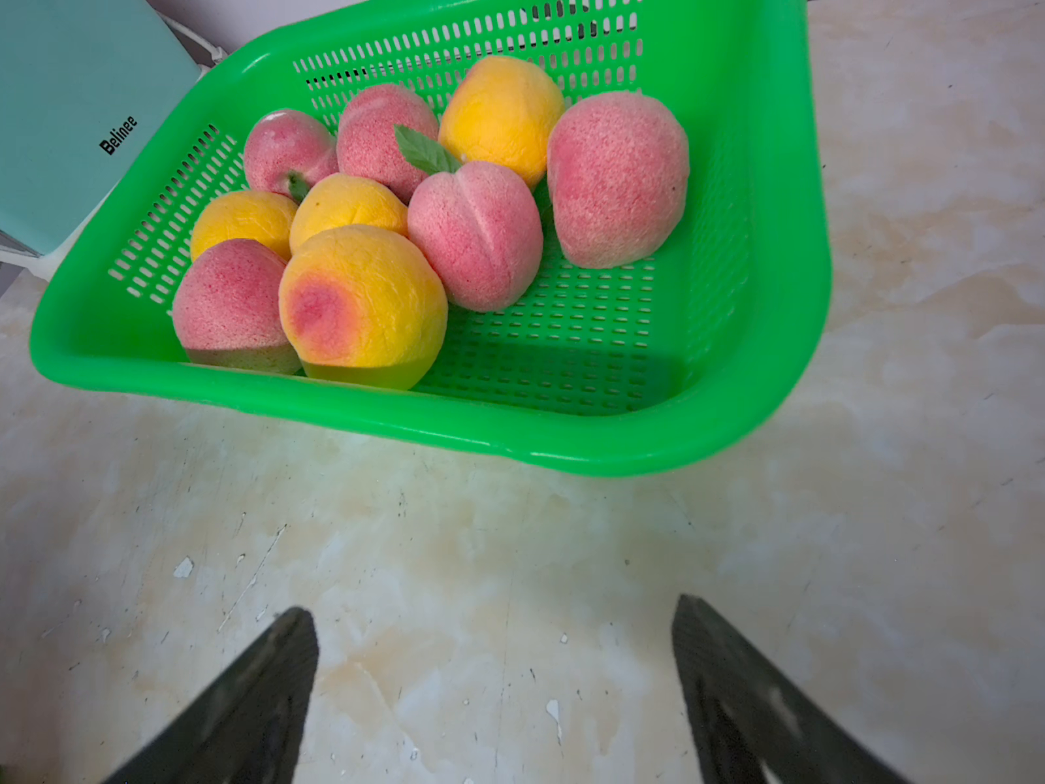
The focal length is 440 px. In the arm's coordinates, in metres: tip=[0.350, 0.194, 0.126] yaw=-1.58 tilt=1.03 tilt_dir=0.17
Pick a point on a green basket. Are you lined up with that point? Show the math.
Green basket: at (559, 447)
Going straight down, the gripper lands at: (574, 649)
Error right in the picture ≈ 0.013 m (measured in the arm's xy plane; from this camera angle, the point appears left of the landing spot)
Error up in the picture ≈ 0.047 m
Picture right, in the arm's axes = (cos(yaw), sin(yaw)) = (cos(-1.58), sin(-1.58)) = (-0.009, -1.000)
Picture up, in the arm's axes = (-sin(yaw), cos(yaw)) = (1.000, -0.009)
Move = error right × picture right + error up × picture up = 0.013 × (-0.009, -1.000) + 0.047 × (1.000, -0.009) = (0.047, -0.013) m
Goal = tip + move = (0.350, 0.194) + (0.047, -0.013) = (0.397, 0.181) m
Length of the move = √(0.047² + (-0.013)²) = 0.049 m
Lined up (within 0.02 m)? 0.049 ≥ 0.02, so no
